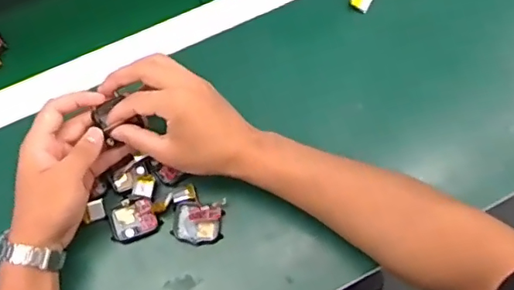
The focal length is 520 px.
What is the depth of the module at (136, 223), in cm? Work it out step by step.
Opposite edges: (108, 219), (158, 219)
Real span ≈ 4.7 cm
Apparent span = 158 - 108 = 50 px
Distance from the camera = focal length · real span / apparent span = 520 · 4.7 / 50 = 48.9 cm
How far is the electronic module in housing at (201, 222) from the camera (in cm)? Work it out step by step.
Opposite edges: (173, 222), (221, 222)
Real span ≈ 4.5 cm
Apparent span = 221 - 173 = 48 px
Distance from the camera = focal length · real span / apparent span = 520 · 4.5 / 48 = 48.8 cm
